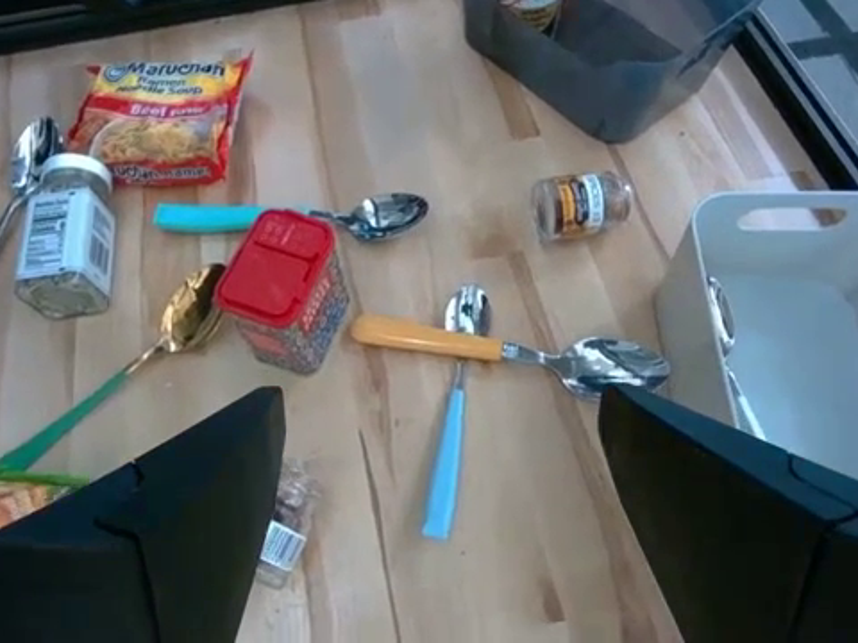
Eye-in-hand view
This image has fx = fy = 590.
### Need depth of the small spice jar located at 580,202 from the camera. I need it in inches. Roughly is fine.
Maybe 15 in.

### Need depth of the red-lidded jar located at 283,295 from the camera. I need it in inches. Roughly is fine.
Maybe 12 in.

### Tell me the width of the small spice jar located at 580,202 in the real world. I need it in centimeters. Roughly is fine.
The small spice jar located at 580,202: about 4 cm.

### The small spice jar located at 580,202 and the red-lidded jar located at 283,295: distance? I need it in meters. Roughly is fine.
Roughly 0.20 m.

